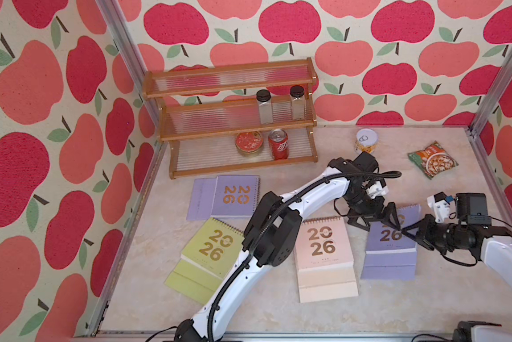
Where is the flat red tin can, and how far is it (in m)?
(247, 143), 1.116 m
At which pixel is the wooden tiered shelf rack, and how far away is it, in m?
(227, 116), 1.179 m
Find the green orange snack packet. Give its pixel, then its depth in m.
(436, 160), 1.094 m
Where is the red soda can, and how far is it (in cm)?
(279, 139), 104.0 cm
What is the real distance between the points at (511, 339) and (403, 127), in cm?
82.0
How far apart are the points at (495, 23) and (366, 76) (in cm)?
40.3
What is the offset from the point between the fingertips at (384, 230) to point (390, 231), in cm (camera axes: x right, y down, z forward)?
1.1, -0.3, -2.5
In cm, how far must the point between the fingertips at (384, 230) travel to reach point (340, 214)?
16.6
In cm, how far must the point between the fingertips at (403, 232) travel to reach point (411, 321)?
21.5
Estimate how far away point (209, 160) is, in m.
1.14
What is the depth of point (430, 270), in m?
0.89
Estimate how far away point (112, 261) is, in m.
0.94
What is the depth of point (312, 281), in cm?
85.0
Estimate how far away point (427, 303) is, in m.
0.84
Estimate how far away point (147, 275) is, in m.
0.88
